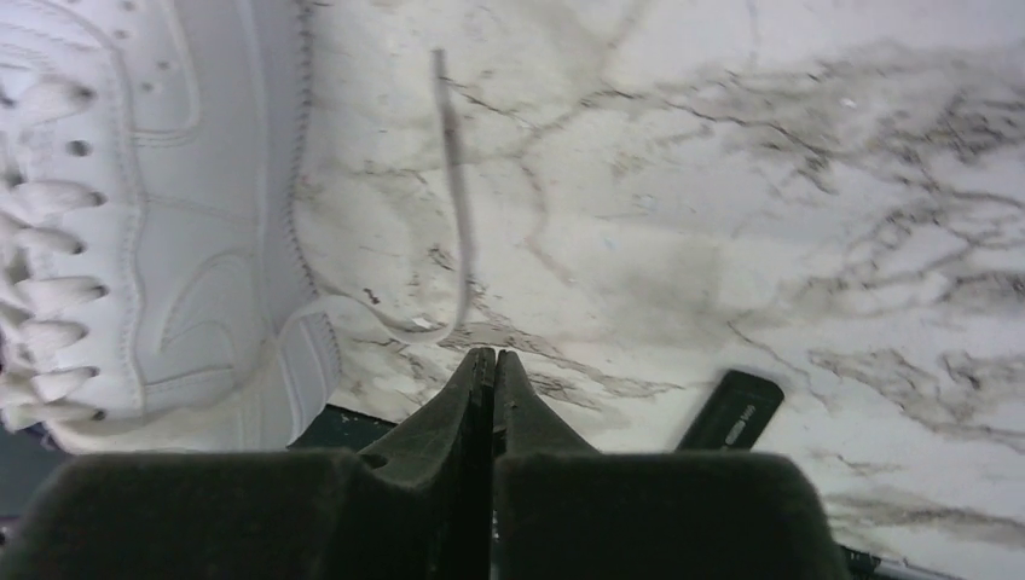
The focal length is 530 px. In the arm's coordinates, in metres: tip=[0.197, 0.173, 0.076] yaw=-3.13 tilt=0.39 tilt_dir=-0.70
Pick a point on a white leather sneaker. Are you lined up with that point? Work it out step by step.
White leather sneaker: pixel (155, 280)
Going straight down, the gripper lands at: (552, 246)
Error right in the image ≈ -0.101 m
Error up in the image ≈ 0.018 m, ignoring height (the point only appears below the landing spot because of the viewpoint)
Image right, in the arm's axes = (cos(yaw), sin(yaw)) = (cos(-3.13), sin(-3.13)) = (-1.000, -0.012)
Image up, in the arm's axes = (-sin(yaw), cos(yaw)) = (0.012, -1.000)
Move = error right × image right + error up × image up = -0.101 × (-1.000, -0.012) + 0.018 × (0.012, -1.000) = (0.101, -0.017) m
Goal = tip + move = (0.197, 0.173) + (0.101, -0.017) = (0.298, 0.156) m
Length of the move = √(0.101² + (-0.017)²) = 0.102 m
Lined up (within 0.02 m)? 0.102 ≥ 0.02, so no
